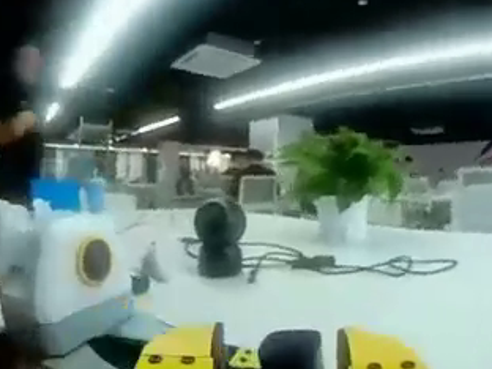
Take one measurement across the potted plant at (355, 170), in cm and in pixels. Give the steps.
Actual span ≈ 26.0 cm
Endpoints: (309, 204), (388, 147)
Span in the image = √((388 − 309)² + (204 − 147)²) = 97 px
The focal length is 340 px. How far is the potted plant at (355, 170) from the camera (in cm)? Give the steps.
Distance from the camera = focal length × actual span ÷ span in the image = 340 × 26.0 ÷ 97 = 91.1 cm
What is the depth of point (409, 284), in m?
0.50
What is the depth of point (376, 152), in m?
0.85
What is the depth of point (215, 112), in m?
5.05
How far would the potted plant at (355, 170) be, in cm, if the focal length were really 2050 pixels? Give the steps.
Distance from the camera = focal length × actual span ÷ span in the image = 2050 × 26.0 ÷ 97 = 549.5 cm
